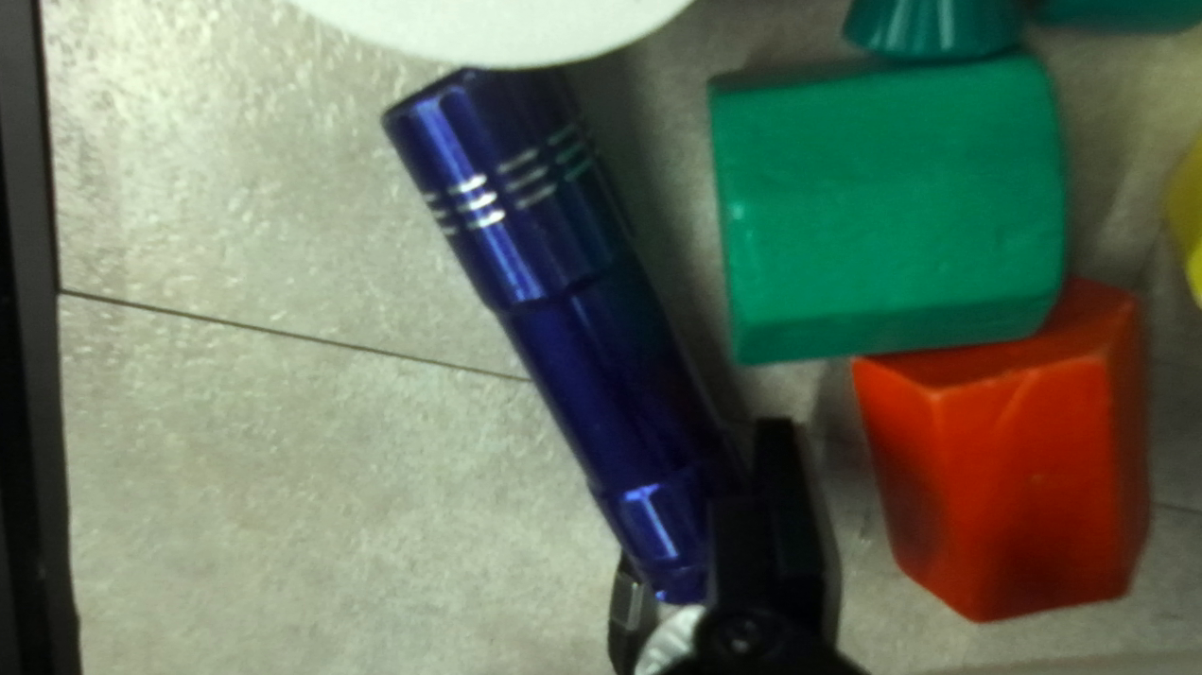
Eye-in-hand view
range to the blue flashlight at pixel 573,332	14.2 cm
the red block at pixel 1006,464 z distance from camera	13.7 cm
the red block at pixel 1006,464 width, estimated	3.8 cm
